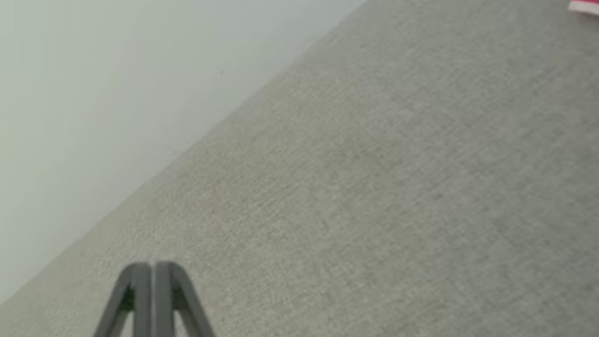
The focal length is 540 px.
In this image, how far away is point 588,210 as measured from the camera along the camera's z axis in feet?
0.704

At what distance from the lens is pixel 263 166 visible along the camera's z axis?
0.354 meters

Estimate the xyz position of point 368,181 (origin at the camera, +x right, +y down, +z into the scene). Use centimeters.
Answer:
(3.2, 0.7, 28.4)

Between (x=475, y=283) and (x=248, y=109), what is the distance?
280mm

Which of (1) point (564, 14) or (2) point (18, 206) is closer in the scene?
(1) point (564, 14)

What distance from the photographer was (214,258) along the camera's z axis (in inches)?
12.06

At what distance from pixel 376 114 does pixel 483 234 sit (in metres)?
0.115

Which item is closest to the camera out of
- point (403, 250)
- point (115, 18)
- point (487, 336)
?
point (487, 336)

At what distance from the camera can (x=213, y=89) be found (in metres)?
0.653

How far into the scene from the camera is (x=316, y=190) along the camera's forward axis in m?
0.301

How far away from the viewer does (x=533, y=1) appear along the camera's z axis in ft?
1.062

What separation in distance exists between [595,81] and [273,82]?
25.1cm

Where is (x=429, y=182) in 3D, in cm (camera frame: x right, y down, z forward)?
(5.5, 0.7, 26.2)

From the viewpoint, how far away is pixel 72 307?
0.366 m

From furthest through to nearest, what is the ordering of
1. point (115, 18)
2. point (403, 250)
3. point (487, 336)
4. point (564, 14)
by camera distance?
point (115, 18) → point (564, 14) → point (403, 250) → point (487, 336)

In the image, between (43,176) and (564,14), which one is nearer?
(564,14)

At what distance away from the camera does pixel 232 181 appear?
1.194ft

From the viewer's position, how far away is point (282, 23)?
641 mm

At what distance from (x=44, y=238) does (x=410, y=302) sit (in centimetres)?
60.5

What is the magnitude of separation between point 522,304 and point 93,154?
0.561 m

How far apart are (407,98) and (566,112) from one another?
84 mm

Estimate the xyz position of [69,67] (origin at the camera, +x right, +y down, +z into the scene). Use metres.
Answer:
(-0.262, -0.122, 0.598)

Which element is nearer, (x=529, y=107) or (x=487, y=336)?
(x=487, y=336)
